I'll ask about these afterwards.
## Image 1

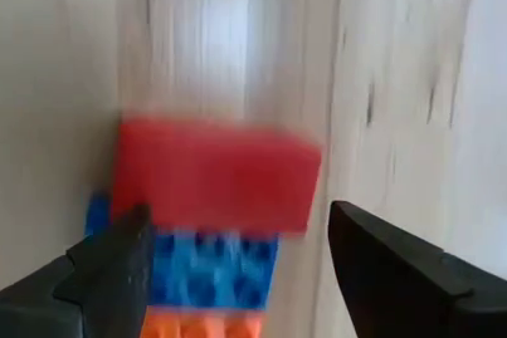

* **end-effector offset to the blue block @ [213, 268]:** 0 in left, then 1 in down, then 1 in forward
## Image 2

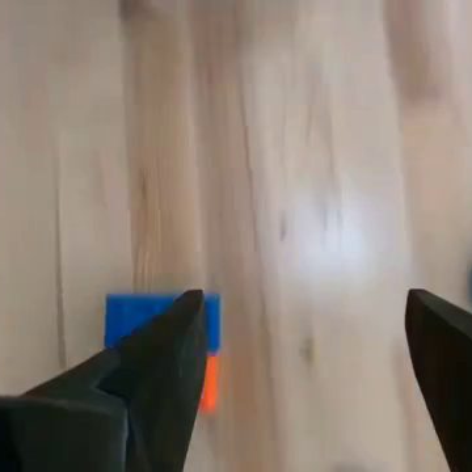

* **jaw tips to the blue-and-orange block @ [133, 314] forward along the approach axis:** 4 in
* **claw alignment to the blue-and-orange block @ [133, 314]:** 3 in left, then 3 in down
